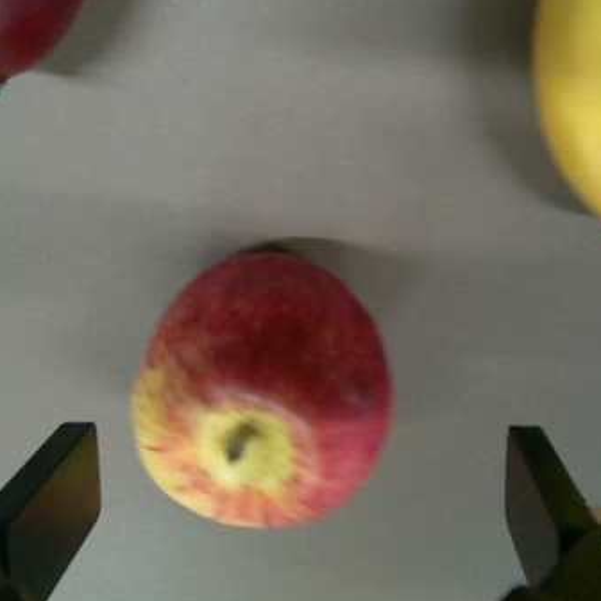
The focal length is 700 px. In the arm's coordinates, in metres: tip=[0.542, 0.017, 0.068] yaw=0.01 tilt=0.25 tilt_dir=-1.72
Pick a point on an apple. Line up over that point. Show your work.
Apple: at (263, 390)
Going straight down, the gripper lands at: (305, 442)
Gap right in the picture ≈ -0.010 m
Gap up in the picture ≈ 0.014 m
Picture right, in the arm's axes = (cos(yaw), sin(yaw)) = (cos(0.01), sin(0.01)) = (1.000, 0.010)
Picture up, in the arm's axes = (-sin(yaw), cos(yaw)) = (-0.010, 1.000)
Move = gap right · picture right + gap up · picture up = -0.010 · (1.000, 0.010) + 0.014 · (-0.010, 1.000) = (-0.010, 0.014) m
New position = tip + move = (0.542, 0.017) + (-0.010, 0.014) = (0.532, 0.031) m
Distance to move = √((-0.010)² + 0.014²) = 0.017 m
Lined up to begin with (within 0.02 m)? 0.017 < 0.02, so yes
